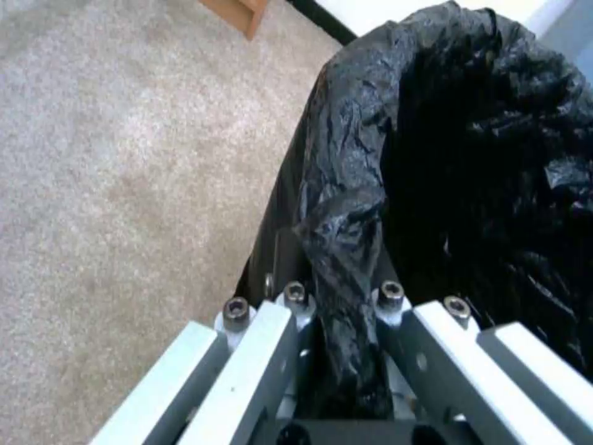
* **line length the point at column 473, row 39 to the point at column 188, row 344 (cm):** 17.5
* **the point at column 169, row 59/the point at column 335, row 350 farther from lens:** point at column 169, row 59
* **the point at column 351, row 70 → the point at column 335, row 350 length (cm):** 8.7
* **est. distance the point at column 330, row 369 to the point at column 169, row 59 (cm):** 60.8
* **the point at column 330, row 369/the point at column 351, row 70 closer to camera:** point at column 330, row 369
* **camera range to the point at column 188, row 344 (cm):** 7.7
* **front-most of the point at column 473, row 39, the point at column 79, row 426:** point at column 473, row 39
